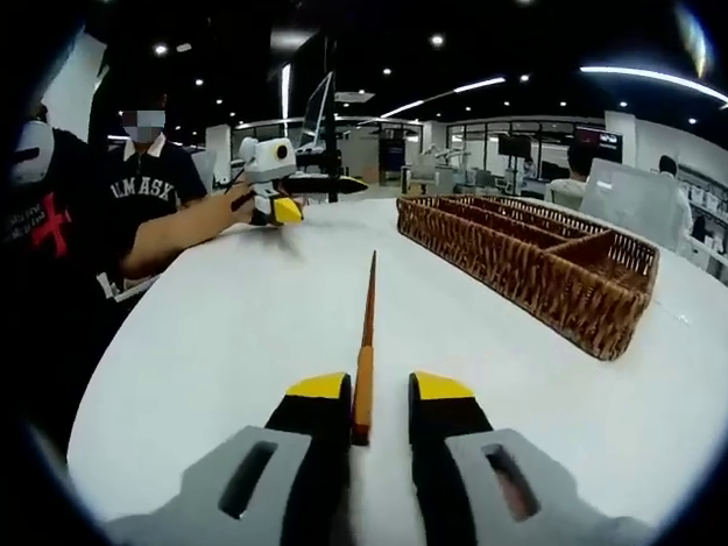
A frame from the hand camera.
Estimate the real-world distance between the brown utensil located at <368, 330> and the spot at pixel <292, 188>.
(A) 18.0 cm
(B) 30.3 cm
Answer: B
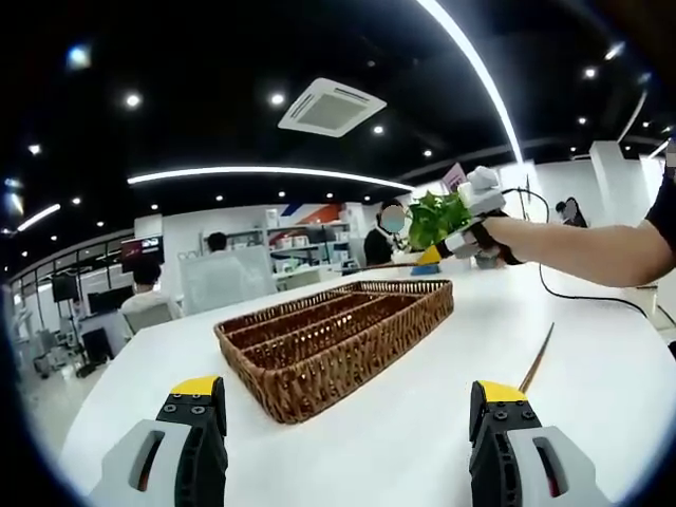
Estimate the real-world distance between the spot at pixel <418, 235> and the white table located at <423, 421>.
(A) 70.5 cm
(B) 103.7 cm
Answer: A
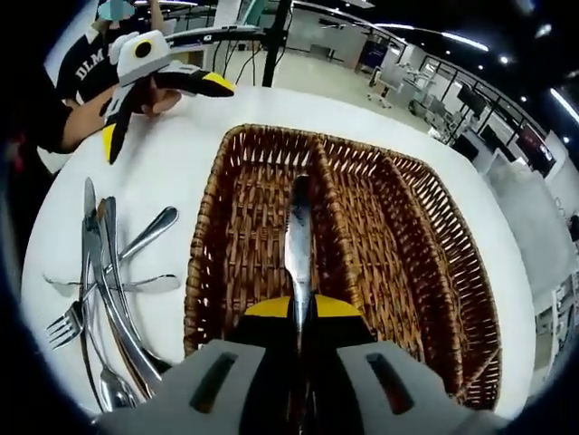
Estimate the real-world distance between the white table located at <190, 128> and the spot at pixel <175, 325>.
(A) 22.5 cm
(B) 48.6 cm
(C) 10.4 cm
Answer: A
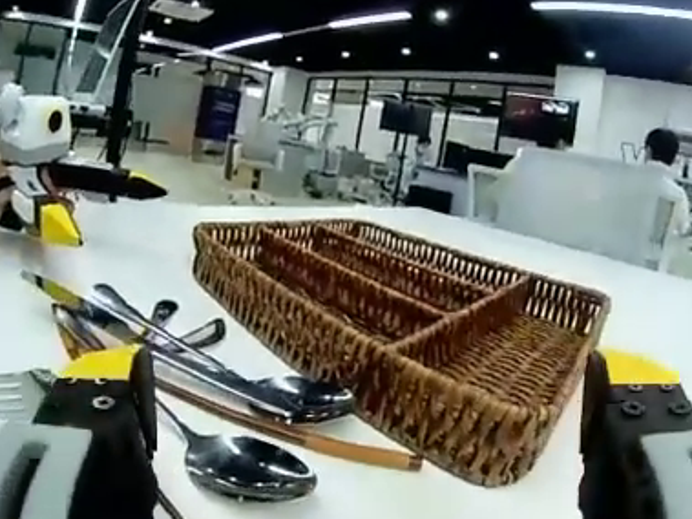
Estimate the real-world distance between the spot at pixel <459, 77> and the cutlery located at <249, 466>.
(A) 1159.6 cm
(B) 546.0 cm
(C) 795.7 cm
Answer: B
